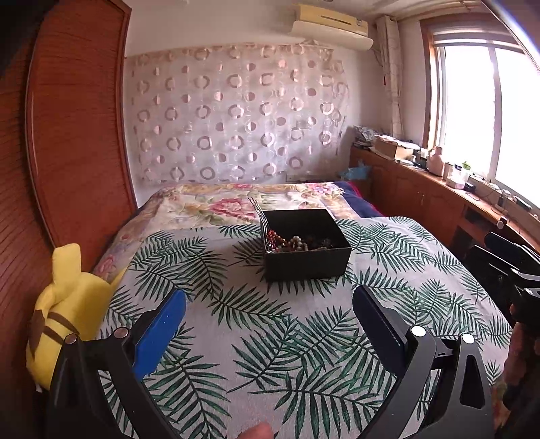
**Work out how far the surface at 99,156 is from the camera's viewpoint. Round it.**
0.7 metres

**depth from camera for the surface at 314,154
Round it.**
2.1 metres

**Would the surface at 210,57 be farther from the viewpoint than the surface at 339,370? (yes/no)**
yes

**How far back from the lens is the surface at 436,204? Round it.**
1.1 metres

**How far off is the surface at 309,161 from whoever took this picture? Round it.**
2.1 metres

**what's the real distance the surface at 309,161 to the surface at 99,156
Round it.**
1.9 metres

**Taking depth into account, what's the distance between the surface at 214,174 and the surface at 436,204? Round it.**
2.0 metres

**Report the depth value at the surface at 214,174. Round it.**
2.1 metres

